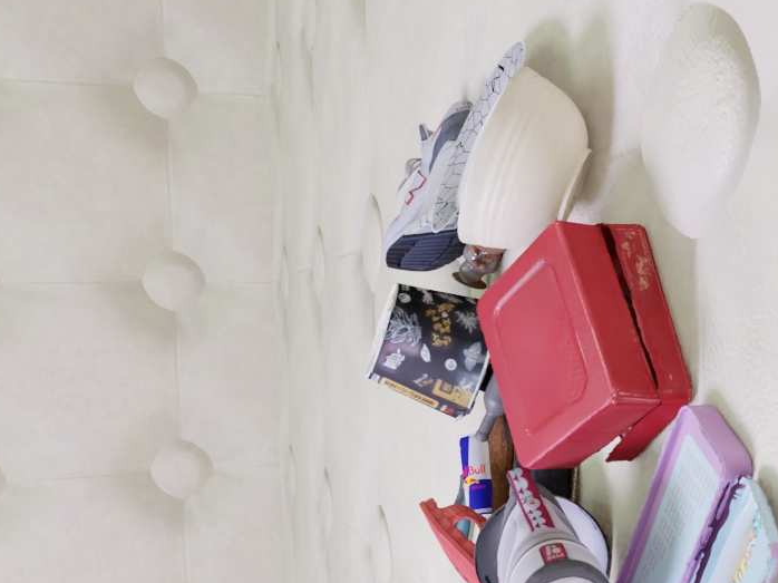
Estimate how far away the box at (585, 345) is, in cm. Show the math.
Opposite edges: (553, 222), (617, 461)
Real span parallel to the image plane: about 18.5 cm
Span in the image = sqrt((617 - 553)^2 + (461 - 222)^2) = 247 px
Focal length: about 1020 px
Distance = focal length * real span / span in the image = 1020 * 18.5 / 247 = 76.4 cm
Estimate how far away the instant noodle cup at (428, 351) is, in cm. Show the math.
Opposite edges: (445, 292), (422, 404)
Real span parallel to the image plane: about 12.0 cm
Span in the image = sqrt((445 - 422)^2 + (404 - 292)^2) = 114 px
Distance = focal length * real span / span in the image = 1020 * 12.0 / 114 = 107.4 cm
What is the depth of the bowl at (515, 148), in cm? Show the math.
Opposite edges: (543, 77), (468, 246)
Real span parallel to the image plane: about 15.2 cm
Span in the image = sqrt((543 - 468)^2 + (246 - 77)^2) = 185 px
Distance = focal length * real span / span in the image = 1020 * 15.2 / 185 = 83.8 cm
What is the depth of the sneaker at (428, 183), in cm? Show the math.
Opposite edges: (450, 107), (440, 268)
Real span parallel to the image plane: about 17.9 cm
Span in the image = sqrt((450 - 440)^2 + (268 - 107)^2) = 161 px
Distance = focal length * real span / span in the image = 1020 * 17.9 / 161 = 113.4 cm
